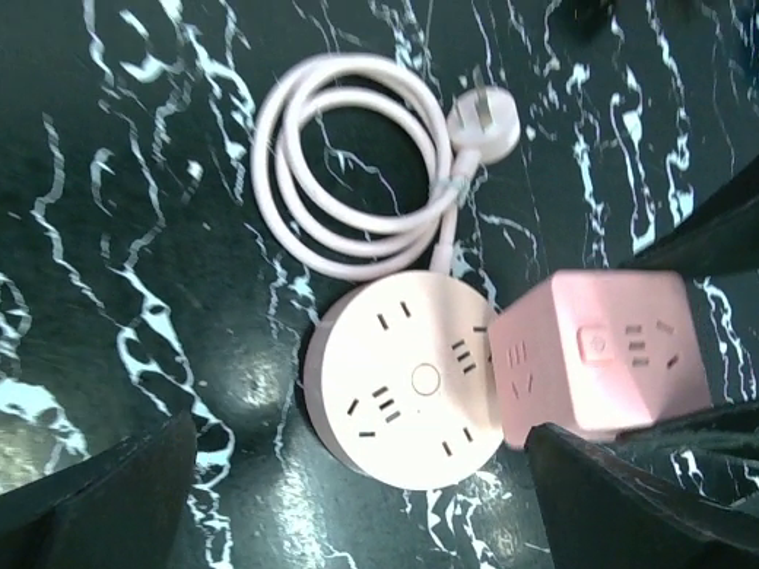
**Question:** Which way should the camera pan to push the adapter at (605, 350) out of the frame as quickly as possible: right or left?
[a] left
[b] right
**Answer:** [a]

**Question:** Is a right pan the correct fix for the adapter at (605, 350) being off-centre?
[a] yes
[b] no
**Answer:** [a]

